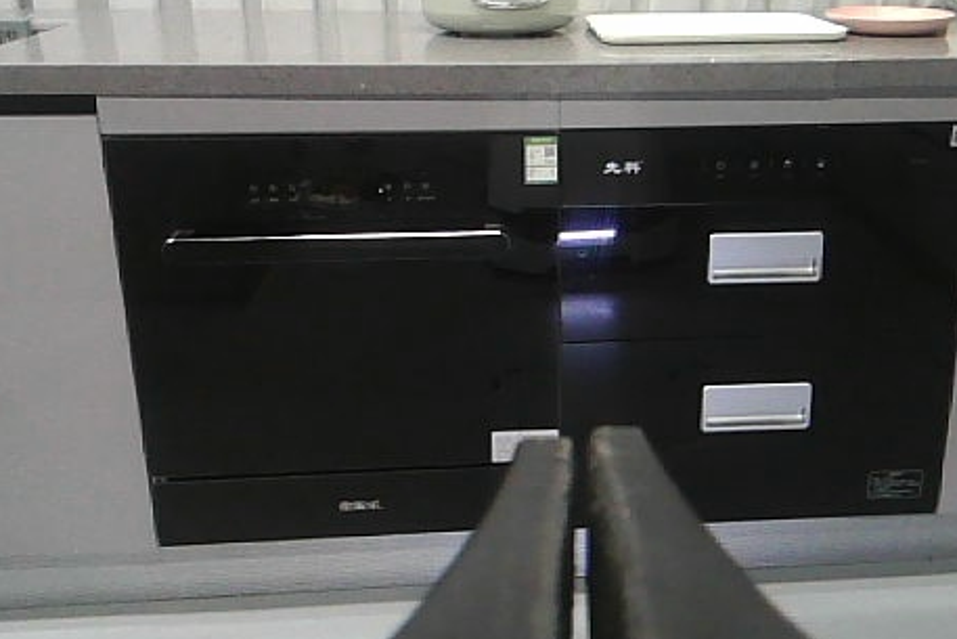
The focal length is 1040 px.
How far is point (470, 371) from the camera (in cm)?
149.7
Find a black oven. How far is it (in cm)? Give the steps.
Location: (342, 304)
Edges: (129, 340), (557, 333)
Span in the image = √((557 - 129)² + (340 - 333)²) = 428 px
Real span ≈ 58.7 cm
Distance = focal length × real span / span in the image = 1040 × 58.7 / 428 = 142.6 cm
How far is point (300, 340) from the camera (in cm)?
145.4
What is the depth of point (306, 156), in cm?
137.5
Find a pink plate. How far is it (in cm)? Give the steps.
Location: (886, 21)
Edges: (832, 20), (947, 20)
Span in the image = 947 - 832 = 115 px
Real span ≈ 17.1 cm
Distance = focal length × real span / span in the image = 1040 × 17.1 / 115 = 154.6 cm
